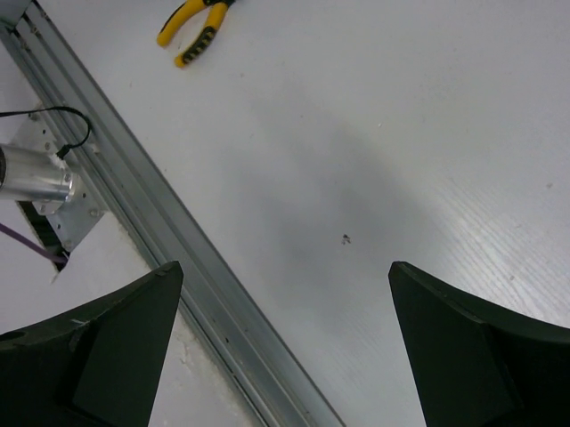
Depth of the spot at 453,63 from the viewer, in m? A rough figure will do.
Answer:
About 0.30 m.
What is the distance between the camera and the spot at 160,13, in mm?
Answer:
That's 417 mm.
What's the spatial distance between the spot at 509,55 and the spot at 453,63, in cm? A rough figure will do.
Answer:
It comes to 4 cm.
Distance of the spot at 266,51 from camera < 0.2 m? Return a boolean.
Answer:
false
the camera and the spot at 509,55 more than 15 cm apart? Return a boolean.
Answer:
true
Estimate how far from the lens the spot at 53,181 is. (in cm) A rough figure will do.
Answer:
It's about 43 cm away.
